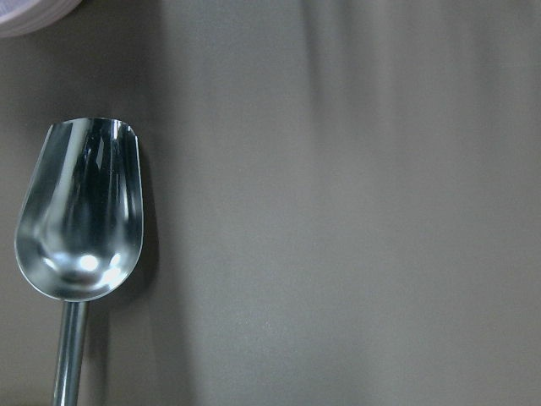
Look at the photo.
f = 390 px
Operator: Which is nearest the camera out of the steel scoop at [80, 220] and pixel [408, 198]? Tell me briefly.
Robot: I'd say the steel scoop at [80, 220].
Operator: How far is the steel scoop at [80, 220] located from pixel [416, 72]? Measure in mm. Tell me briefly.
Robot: Roughly 306 millimetres.
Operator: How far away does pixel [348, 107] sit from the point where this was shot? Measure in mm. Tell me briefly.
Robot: Somewhere near 343 millimetres.
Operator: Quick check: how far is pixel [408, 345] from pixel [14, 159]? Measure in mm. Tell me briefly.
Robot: I get 393 millimetres.
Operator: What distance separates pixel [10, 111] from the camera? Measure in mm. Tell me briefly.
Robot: That's 331 millimetres.
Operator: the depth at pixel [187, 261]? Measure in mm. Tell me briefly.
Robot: 352 millimetres, roughly.
